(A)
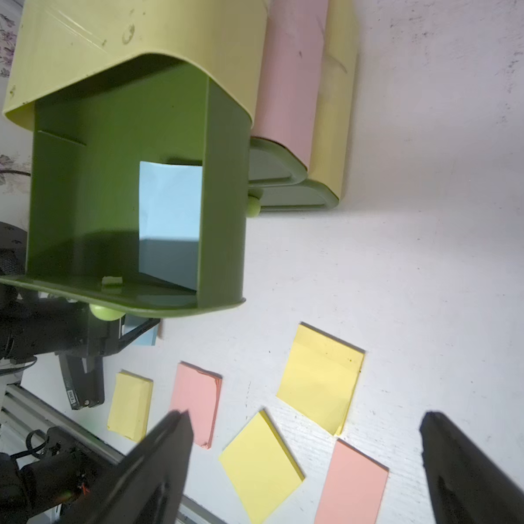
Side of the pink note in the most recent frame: right.
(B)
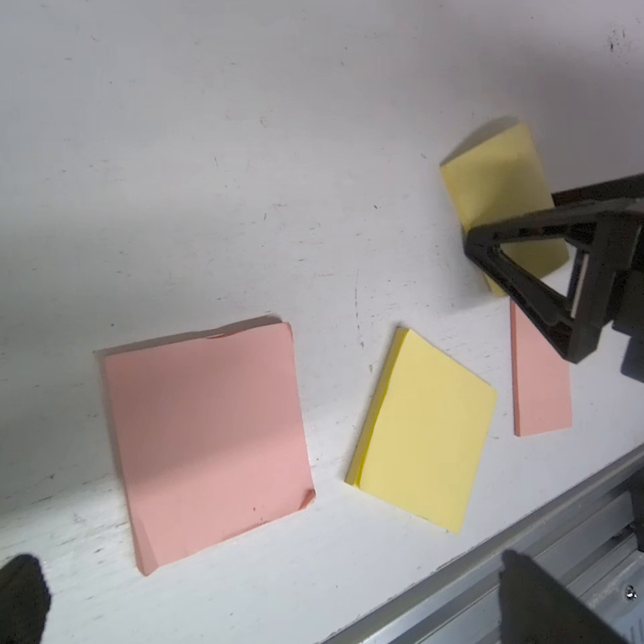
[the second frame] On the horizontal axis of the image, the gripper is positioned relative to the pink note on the right.
